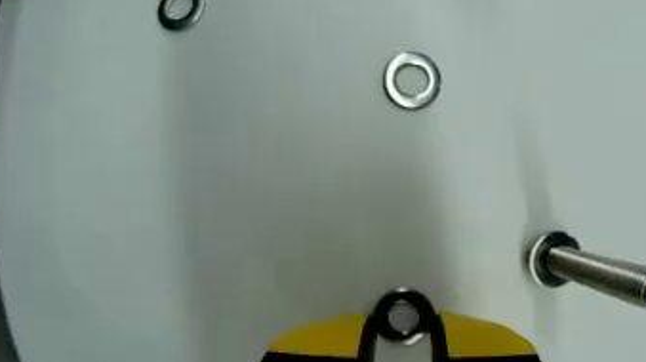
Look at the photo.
Input: If I poke the right side of the silver washer near column 410, row 60, as seen in the image, does it move closer to the small washer near column 176, row 25?
Output: Yes.
Input: Would pushing the small washer near column 176, row 25 to the left, as seen from the camera, move it toward the silver washer near column 410, row 60?
Output: No.
